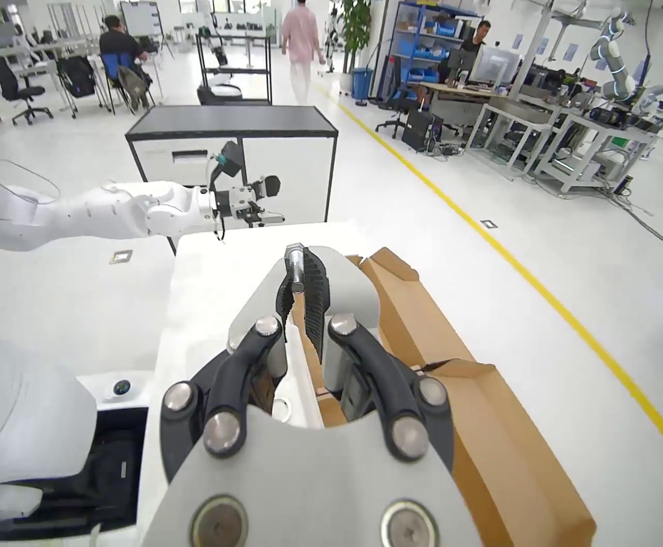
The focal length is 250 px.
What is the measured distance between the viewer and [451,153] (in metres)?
3.372

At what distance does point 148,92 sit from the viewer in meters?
3.822

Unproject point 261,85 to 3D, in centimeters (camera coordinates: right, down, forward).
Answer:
(-103.3, -320.7, 438.2)

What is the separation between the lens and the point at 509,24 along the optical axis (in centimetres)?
402.7

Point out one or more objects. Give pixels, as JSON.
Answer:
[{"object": "silver threaded metal bolt", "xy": [297, 269]}]

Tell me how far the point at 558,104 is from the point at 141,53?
18.646 feet

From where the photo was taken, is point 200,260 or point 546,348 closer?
point 200,260

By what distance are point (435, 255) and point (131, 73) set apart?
180.18 inches

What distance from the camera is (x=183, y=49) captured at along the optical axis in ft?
15.452

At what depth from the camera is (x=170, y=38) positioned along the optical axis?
4.480m

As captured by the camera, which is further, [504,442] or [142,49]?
[142,49]

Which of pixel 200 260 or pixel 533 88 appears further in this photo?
pixel 533 88

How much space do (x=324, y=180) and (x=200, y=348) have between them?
84.5cm

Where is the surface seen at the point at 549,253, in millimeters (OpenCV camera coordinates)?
(1923, -95, 1971)

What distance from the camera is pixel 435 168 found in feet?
9.785

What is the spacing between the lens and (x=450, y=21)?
377.7 cm

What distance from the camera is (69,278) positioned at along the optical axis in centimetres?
150.0

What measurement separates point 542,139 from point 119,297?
4.525 meters
